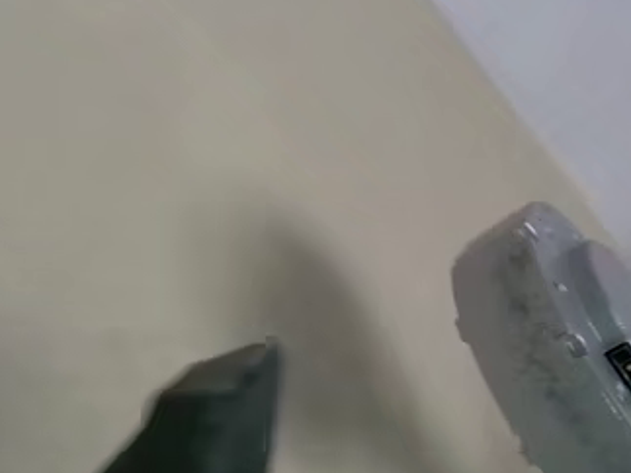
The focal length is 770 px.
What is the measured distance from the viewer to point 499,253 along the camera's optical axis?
183 millimetres

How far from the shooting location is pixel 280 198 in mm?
308

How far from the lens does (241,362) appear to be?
91 mm

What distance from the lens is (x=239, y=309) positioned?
10.07 inches

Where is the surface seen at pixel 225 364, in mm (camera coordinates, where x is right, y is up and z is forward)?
(-10, -15, 91)

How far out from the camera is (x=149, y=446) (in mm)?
73

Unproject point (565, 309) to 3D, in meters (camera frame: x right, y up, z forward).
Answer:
(0.055, -0.016, 0.165)

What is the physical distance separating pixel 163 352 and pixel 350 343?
0.317 ft

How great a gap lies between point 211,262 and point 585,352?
0.134m

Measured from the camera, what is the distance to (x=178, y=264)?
24.4cm

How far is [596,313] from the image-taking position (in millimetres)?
166

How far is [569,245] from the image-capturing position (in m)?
0.186

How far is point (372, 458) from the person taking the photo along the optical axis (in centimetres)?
27.3

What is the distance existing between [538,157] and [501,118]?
7.0cm

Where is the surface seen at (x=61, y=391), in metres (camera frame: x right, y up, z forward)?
(-0.060, -0.037, 0.186)
